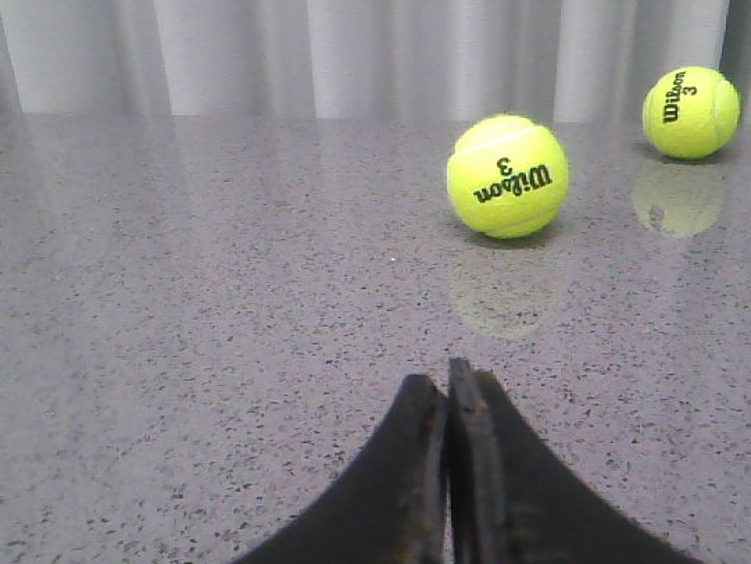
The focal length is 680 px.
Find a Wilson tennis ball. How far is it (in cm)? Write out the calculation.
Position in the image: (507, 166)
Opposite edges: (508, 115), (508, 238)
Size in the image = 238 - 115 = 123 px
Real size ≈ 6.6 cm
Depth = focal length · real size / size in the image = 680 · 6.6 / 123 = 36.5 cm
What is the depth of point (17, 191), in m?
0.47
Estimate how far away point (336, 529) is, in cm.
7.1
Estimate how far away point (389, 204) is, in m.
0.44
